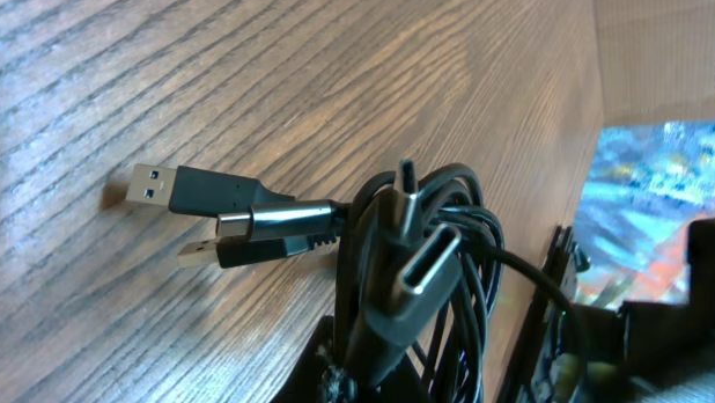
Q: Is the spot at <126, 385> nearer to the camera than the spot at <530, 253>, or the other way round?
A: spot at <126, 385>
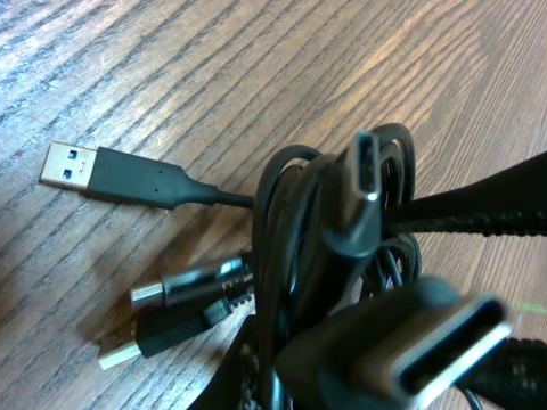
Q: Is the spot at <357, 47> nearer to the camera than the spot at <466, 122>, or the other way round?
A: spot at <357, 47>
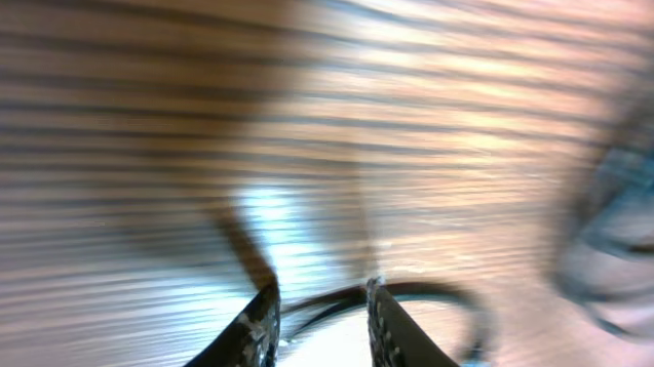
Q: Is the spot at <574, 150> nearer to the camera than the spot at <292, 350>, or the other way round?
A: spot at <574, 150>
